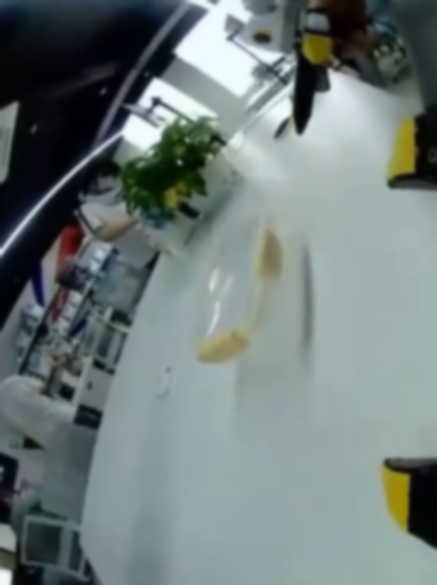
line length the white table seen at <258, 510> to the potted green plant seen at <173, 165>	82 cm
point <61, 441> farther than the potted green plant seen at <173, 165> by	31 cm
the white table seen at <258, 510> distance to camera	21 cm
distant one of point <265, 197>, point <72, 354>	point <72, 354>
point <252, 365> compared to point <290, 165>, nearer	point <252, 365>
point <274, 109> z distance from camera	113 cm
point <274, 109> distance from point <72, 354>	452 cm
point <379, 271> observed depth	23 cm
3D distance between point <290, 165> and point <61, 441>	141 cm
